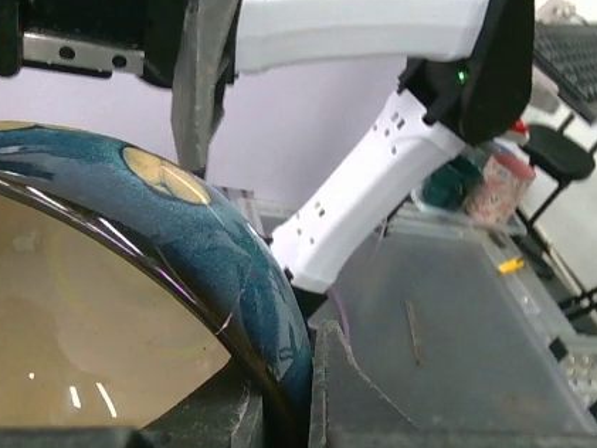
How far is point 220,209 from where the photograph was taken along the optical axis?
111 mm

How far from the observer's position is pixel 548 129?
2.17 meters

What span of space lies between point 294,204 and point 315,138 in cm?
12.2

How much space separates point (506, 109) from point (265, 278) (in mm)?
382

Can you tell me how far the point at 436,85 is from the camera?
1.483 feet

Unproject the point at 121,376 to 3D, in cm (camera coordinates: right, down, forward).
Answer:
(-4.9, 4.3, 15.5)

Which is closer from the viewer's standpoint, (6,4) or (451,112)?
(6,4)

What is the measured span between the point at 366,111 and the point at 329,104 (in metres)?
0.06

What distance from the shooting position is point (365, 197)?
1.583 ft

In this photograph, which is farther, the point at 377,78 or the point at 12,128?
the point at 377,78

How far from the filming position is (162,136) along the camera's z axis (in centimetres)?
76.9

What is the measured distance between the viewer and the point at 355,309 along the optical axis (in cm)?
74.1

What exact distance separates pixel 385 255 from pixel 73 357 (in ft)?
2.39

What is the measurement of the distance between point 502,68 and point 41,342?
1.206 ft

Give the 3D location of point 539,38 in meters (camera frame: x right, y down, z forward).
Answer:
(0.273, -0.209, 0.628)

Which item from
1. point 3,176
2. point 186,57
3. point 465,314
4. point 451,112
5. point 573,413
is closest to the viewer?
point 3,176

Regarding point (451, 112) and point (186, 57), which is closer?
point (186, 57)

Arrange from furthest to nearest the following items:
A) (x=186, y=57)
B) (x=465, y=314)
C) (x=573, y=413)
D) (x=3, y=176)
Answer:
(x=465, y=314) → (x=573, y=413) → (x=186, y=57) → (x=3, y=176)

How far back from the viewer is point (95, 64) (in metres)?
0.24

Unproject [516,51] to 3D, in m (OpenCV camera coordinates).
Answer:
(0.159, -0.125, 0.404)

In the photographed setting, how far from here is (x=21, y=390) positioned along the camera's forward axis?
15.3 cm

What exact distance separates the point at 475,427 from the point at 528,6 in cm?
47.9

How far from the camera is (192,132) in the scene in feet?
0.61
